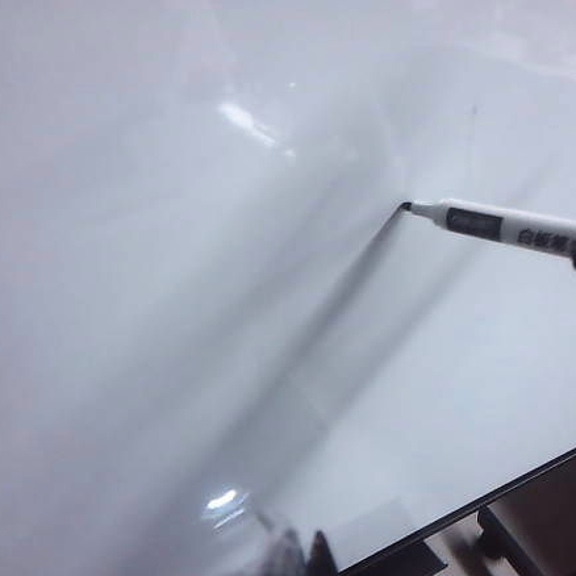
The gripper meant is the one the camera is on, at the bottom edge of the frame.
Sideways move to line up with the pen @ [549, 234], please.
Right: 8.5 centimeters

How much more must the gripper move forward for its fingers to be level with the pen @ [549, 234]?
16.5 centimeters

